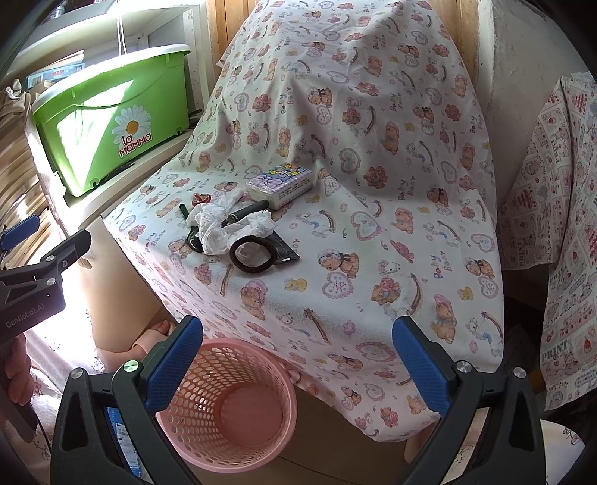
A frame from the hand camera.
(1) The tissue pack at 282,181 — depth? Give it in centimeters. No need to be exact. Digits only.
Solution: 26
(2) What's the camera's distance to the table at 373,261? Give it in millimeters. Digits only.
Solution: 194
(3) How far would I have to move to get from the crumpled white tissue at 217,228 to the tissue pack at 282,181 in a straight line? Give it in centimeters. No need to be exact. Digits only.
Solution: 10
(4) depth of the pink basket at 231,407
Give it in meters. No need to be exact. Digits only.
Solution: 0.45
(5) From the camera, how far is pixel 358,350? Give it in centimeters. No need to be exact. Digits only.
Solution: 16
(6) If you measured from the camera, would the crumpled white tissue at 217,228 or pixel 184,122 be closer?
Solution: crumpled white tissue at 217,228
